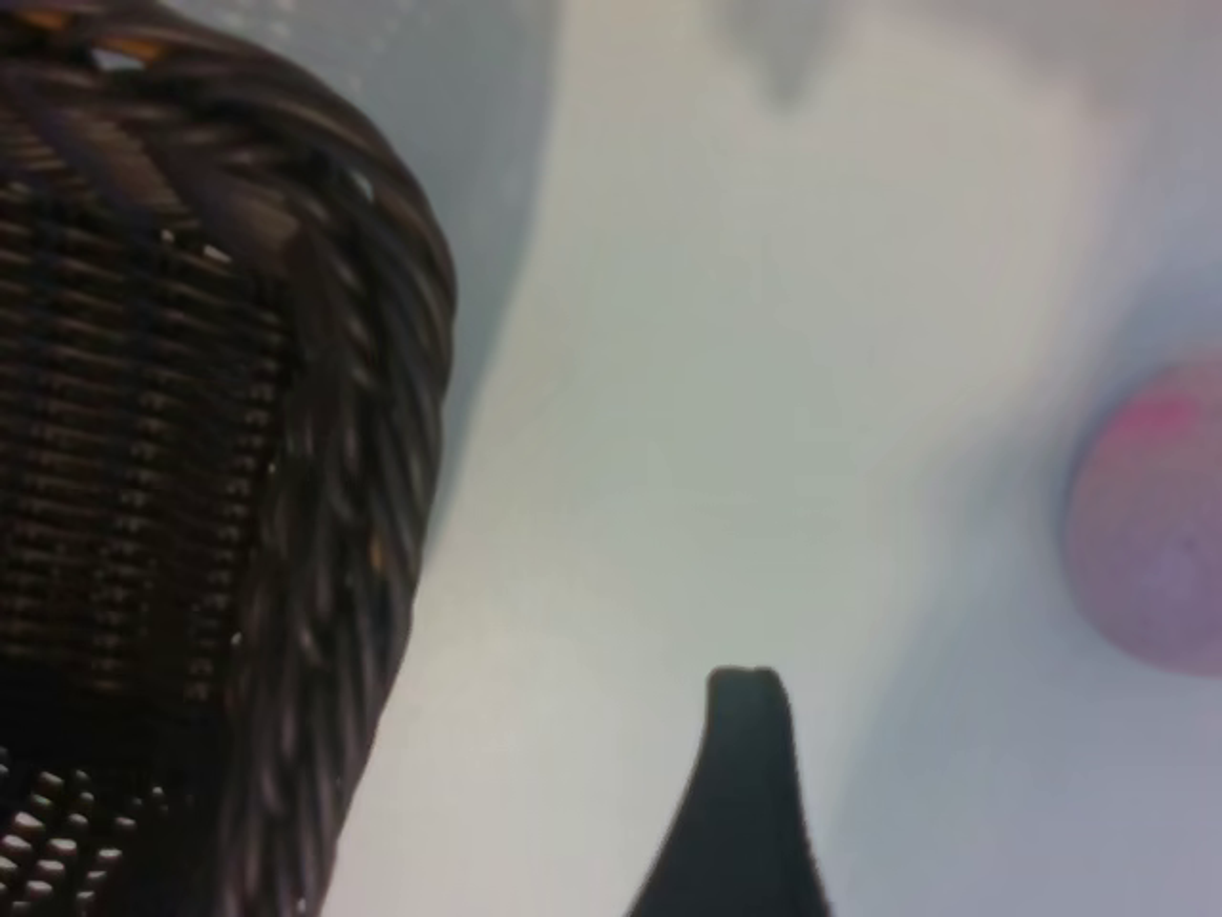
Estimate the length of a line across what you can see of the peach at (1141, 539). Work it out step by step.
Actual span ≈ 8.1 cm
Endpoints: (1141, 381), (1141, 660)
Span in pixels = 660 − 381 = 279 px
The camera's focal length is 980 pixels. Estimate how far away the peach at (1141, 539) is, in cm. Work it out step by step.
Depth = focal length × actual span ÷ span in pixels = 980 × 8.1 ÷ 279 = 28.5 cm
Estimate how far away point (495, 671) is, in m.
0.288
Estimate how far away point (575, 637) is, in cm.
28.7
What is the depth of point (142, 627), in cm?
27.9
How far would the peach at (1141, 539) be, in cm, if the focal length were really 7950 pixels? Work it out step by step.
Depth = focal length × actual span ÷ span in pixels = 7950 × 8.1 ÷ 279 = 230.8 cm
